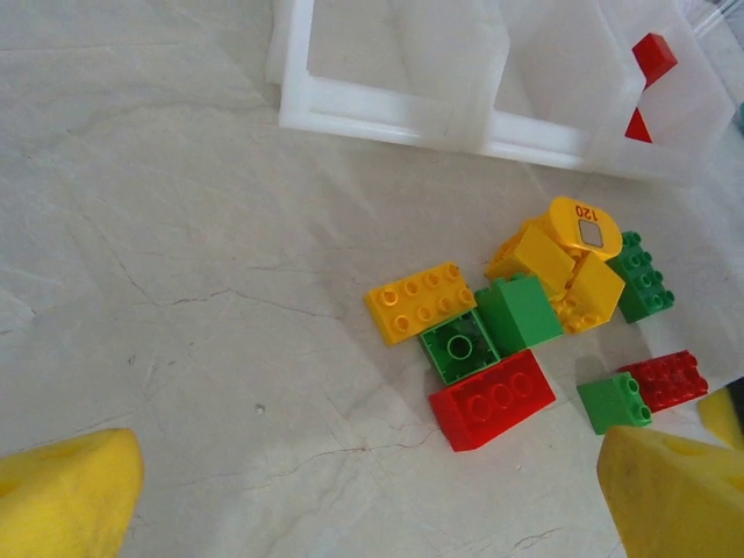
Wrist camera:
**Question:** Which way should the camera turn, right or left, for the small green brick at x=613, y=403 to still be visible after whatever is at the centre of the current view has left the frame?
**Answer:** right

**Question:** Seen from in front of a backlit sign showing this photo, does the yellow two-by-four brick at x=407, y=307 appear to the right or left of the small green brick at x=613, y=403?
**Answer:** left

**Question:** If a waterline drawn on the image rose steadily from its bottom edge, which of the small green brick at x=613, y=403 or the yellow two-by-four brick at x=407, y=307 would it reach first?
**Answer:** the small green brick

